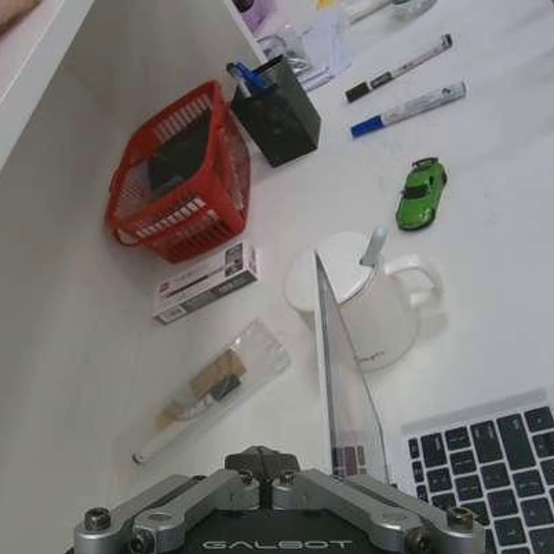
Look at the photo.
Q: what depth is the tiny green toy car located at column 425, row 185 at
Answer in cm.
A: 54.3 centimetres
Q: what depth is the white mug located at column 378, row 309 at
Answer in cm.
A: 43.1 centimetres
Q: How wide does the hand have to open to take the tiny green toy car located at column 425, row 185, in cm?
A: 3.7 centimetres
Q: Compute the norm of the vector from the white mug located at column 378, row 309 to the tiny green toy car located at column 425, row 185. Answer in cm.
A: 19.0 centimetres
